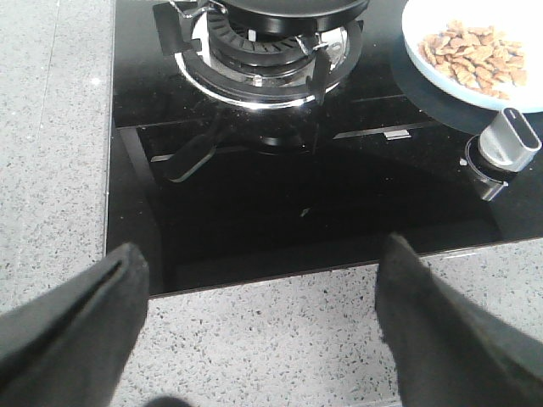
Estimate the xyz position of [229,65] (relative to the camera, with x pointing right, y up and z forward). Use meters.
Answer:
(-0.039, 0.108, 0.377)

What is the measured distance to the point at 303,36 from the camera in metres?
0.330

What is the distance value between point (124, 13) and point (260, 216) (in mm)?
287

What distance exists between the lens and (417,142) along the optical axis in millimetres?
355

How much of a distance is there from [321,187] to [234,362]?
5.59 inches

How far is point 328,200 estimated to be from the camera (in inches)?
12.65

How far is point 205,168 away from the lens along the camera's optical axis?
1.103 ft

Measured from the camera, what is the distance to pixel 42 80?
0.391 m

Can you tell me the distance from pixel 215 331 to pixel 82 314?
0.205m

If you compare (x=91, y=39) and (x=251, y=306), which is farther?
(x=91, y=39)

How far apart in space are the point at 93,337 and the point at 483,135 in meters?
0.337

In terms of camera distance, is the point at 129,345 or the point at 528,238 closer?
the point at 129,345

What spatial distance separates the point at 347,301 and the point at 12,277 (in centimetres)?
22.9

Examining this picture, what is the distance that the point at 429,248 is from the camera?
0.301 metres

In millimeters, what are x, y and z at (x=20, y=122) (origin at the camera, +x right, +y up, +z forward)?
(-217, 54, 363)

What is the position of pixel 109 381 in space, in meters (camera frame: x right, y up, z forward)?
(-0.036, -0.043, 0.092)

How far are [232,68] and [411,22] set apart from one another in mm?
184

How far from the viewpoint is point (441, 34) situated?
16.38 inches

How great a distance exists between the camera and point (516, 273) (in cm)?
29.4

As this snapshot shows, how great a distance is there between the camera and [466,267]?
29.6 cm

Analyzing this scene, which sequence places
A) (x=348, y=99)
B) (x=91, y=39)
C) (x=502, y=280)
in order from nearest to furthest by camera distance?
(x=502, y=280)
(x=348, y=99)
(x=91, y=39)

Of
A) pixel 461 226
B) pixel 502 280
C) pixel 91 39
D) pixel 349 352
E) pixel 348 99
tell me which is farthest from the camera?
pixel 91 39

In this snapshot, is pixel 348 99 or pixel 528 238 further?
pixel 348 99
